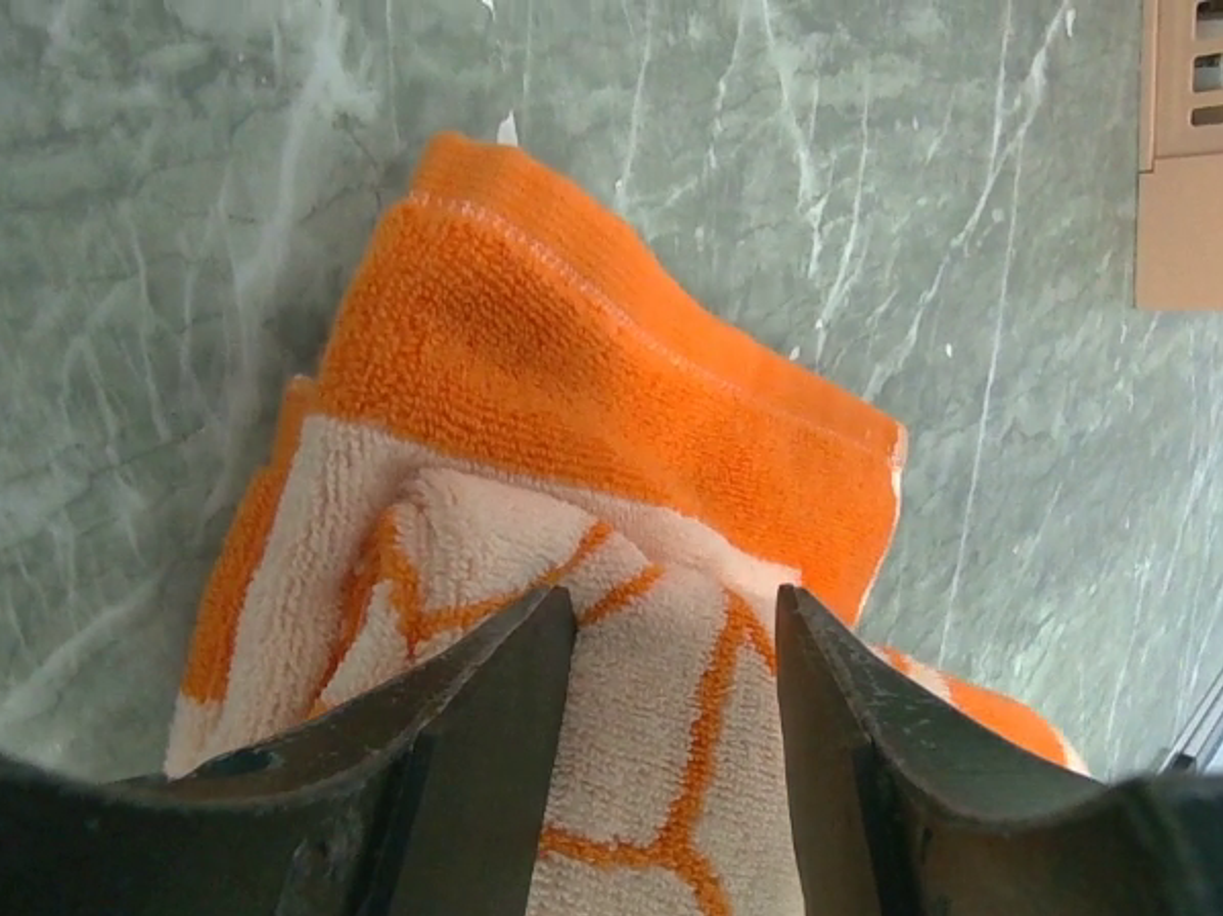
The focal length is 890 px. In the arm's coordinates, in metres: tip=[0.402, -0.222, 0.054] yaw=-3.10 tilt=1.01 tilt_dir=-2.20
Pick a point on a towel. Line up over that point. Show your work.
Towel: at (542, 428)
Where the gripper would land: (654, 596)
Offset right in the picture ≈ -0.006 m
Offset up in the picture ≈ 0.027 m
Picture right, in the arm's axes = (cos(yaw), sin(yaw)) = (cos(-3.10), sin(-3.10)) = (-0.999, -0.042)
Picture up, in the arm's axes = (-sin(yaw), cos(yaw)) = (0.042, -0.999)
Move = offset right · picture right + offset up · picture up = -0.006 · (-0.999, -0.042) + 0.027 · (0.042, -0.999) = (0.007, -0.027) m
Target = tip + move = (0.402, -0.222) + (0.007, -0.027) = (0.409, -0.249) m
Distance to move = √(0.007² + (-0.027)²) = 0.028 m
Lined up already (within 0.02 m)? 0.028 ≥ 0.02, so no
